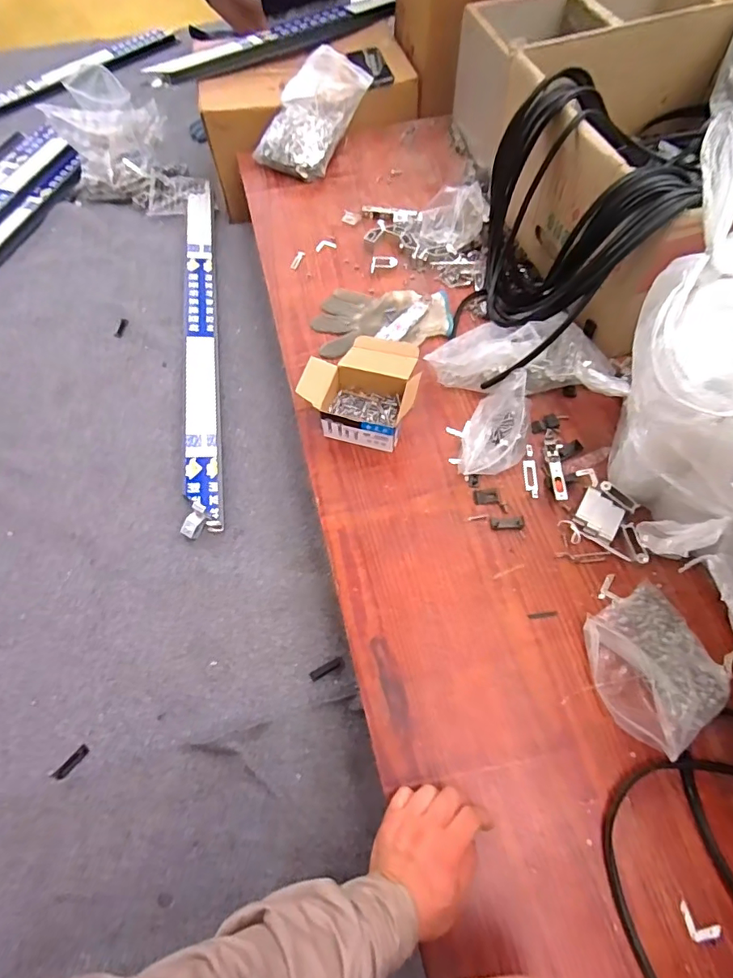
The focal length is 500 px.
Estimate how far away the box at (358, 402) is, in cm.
74.1
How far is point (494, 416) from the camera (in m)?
0.64
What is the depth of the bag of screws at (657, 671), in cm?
56.7
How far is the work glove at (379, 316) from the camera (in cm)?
83.0
